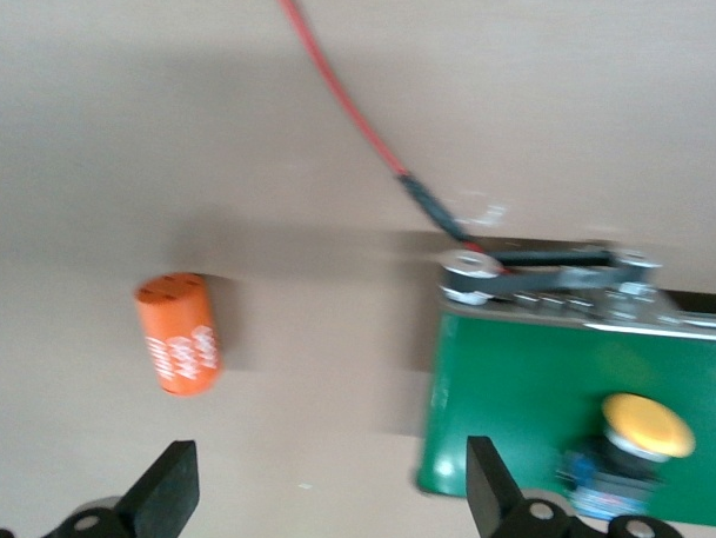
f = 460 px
Range to the yellow-capped button at [644, 433]?
Answer: It's roughly 24.9 centimetres from the lens.
How long would a straight line from the spot at pixel [566, 54] to the spot at pixel [272, 490] be?
Answer: Around 42.9 centimetres.
Seen from the camera, which is farther off, the spot at pixel [326, 85] or the spot at pixel [272, 490]?
Answer: Farther: the spot at pixel [272, 490]
Please give distance of the spot at pixel [698, 173] from the yellow-capped button at [644, 433].
Answer: Just about 15.4 centimetres.
Estimate depth: the spot at pixel [395, 220].
Answer: The spot at pixel [395, 220] sits about 29.8 centimetres away.
From this vantage point, how far off is the spot at pixel [480, 45]?
Answer: Roughly 24.6 centimetres from the viewpoint.
